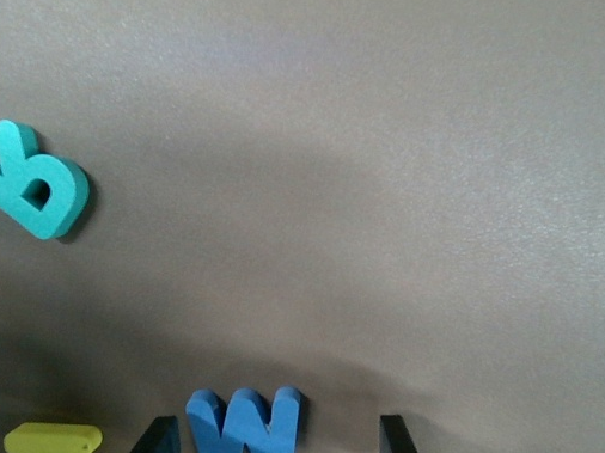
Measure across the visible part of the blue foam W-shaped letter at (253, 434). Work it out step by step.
True span ≈ 3.5 cm
Edges: (194, 436), (296, 434)
Apparent span = √((296 − 194)² + (436 − 434)²) = 102 px
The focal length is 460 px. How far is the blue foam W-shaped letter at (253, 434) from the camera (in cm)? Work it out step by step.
Distance from the camera = focal length × true span ÷ apparent span = 460 × 3.5 ÷ 102 = 15.8 cm
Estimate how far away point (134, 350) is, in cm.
16.2
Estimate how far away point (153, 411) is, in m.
0.166
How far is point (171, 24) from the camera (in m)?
0.146
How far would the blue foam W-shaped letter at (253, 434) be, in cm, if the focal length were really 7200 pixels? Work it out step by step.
Distance from the camera = focal length × true span ÷ apparent span = 7200 × 3.5 ÷ 102 = 247.1 cm
